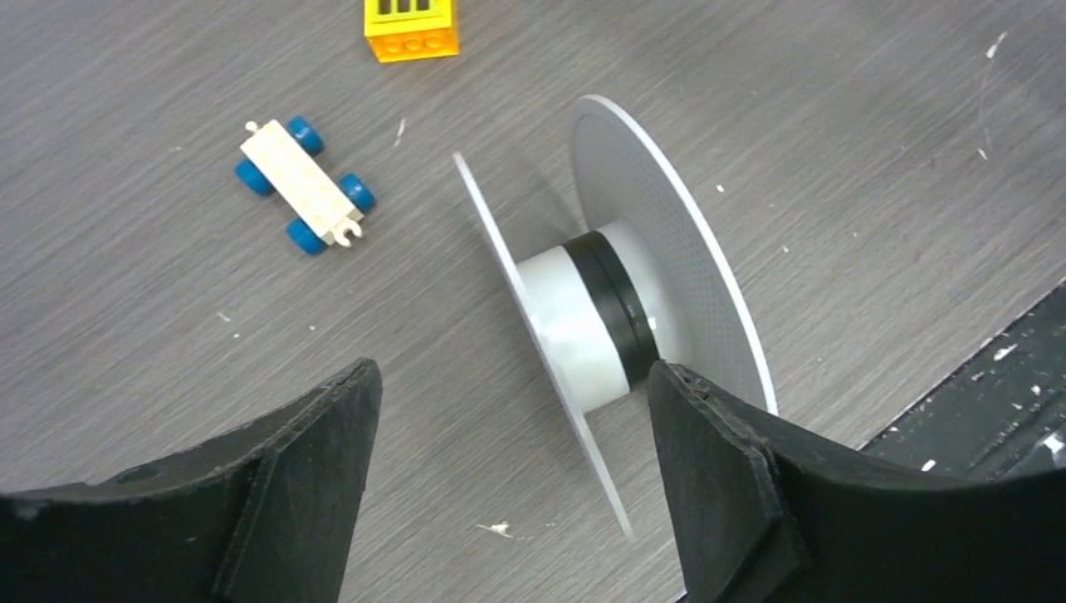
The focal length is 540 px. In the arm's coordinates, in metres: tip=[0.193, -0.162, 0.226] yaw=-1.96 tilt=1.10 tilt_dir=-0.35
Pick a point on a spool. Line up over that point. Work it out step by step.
Spool: at (627, 294)
Going straight down, the gripper lands at: (548, 405)
Gap right in the picture: about 0.038 m
Gap up in the picture: about 0.041 m
Picture right, in the arm's axes = (cos(yaw), sin(yaw)) = (cos(-1.96), sin(-1.96)) = (-0.379, -0.925)
Picture up, in the arm's axes = (-sin(yaw), cos(yaw)) = (0.925, -0.379)
Move = gap right * picture right + gap up * picture up = 0.038 * (-0.379, -0.925) + 0.041 * (0.925, -0.379) = (0.024, -0.051) m
Target = tip + move = (0.193, -0.162) + (0.024, -0.051) = (0.217, -0.213) m
Distance to move = sqrt(0.024^2 + (-0.051)^2) = 0.056 m
Already lined up (within 0.02 m)? 0.056 >= 0.02, so no
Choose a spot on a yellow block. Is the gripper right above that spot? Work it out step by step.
Yellow block: at (409, 25)
Going straight down, the gripper lands at: (548, 405)
Gap right in the picture: about -0.099 m
Gap up in the picture: about 0.268 m
Picture right, in the arm's axes = (cos(yaw), sin(yaw)) = (cos(-1.96), sin(-1.96)) = (-0.379, -0.925)
Picture up, in the arm's axes = (-sin(yaw), cos(yaw)) = (0.925, -0.379)
Move = gap right * picture right + gap up * picture up = -0.099 * (-0.379, -0.925) + 0.268 * (0.925, -0.379) = (0.285, -0.010) m
Target = tip + move = (0.193, -0.162) + (0.285, -0.010) = (0.478, -0.172) m
Distance to move = sqrt(0.285^2 + (-0.010)^2) = 0.285 m
Lined up (within 0.02 m)? 0.285 >= 0.02, so no
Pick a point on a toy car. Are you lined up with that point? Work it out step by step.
Toy car: at (279, 168)
Going straight down, the gripper lands at: (548, 405)
Gap right in the picture: about -0.187 m
Gap up in the picture: about 0.160 m
Picture right, in the arm's axes = (cos(yaw), sin(yaw)) = (cos(-1.96), sin(-1.96)) = (-0.379, -0.925)
Picture up, in the arm's axes = (-sin(yaw), cos(yaw)) = (0.925, -0.379)
Move = gap right * picture right + gap up * picture up = -0.187 * (-0.379, -0.925) + 0.160 * (0.925, -0.379) = (0.219, 0.112) m
Target = tip + move = (0.193, -0.162) + (0.219, 0.112) = (0.412, -0.050) m
Distance to move = sqrt(0.219^2 + 0.112^2) = 0.246 m
Lined up (within 0.02 m)? 0.246 >= 0.02, so no
